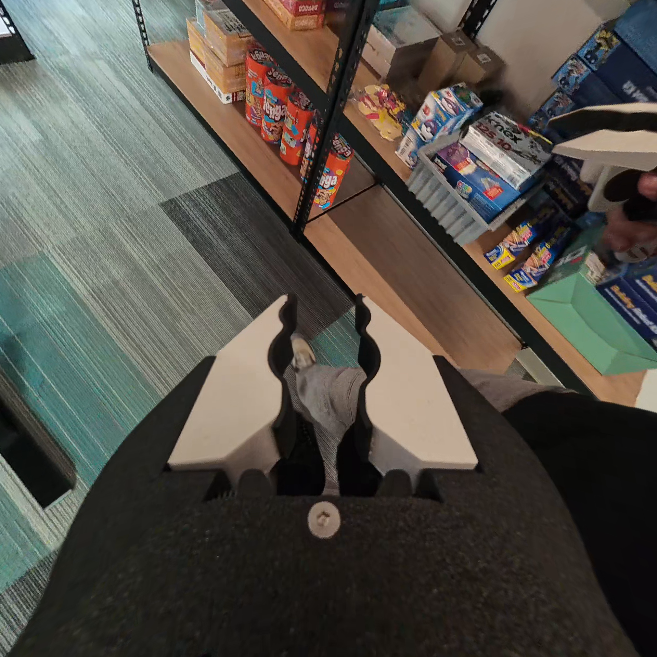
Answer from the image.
From the look of it, the spot at pixel [491, 14] is 90.7 centimetres from the camera.
Seen from the camera, the spot at pixel [207, 110] lies at a depth of 139.0 centimetres.
The z-distance from the camera to the spot at pixel [438, 9] is 99.1 centimetres.
The camera is separated from the spot at pixel [59, 306] by 102.9 centimetres.
Relative to the camera, the spot at pixel [114, 112] is deeper than the spot at pixel [648, 493] by 116.1 centimetres.
A string stretched from the spot at pixel [438, 9] to the spot at pixel [491, 14] would measure 20.1 centimetres.
From the viewpoint of this photo, the spot at pixel [93, 323] is 104.6 centimetres away.
